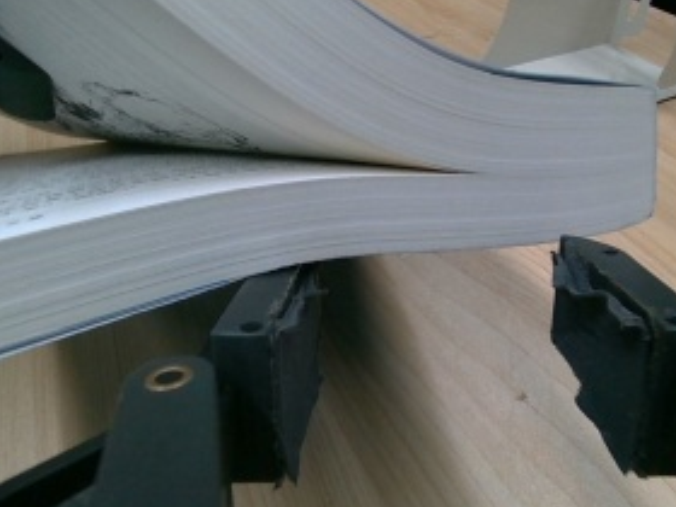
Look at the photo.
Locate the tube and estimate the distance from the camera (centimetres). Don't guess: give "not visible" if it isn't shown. not visible
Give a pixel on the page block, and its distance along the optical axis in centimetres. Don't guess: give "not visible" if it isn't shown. (365, 218), 11.5 cm
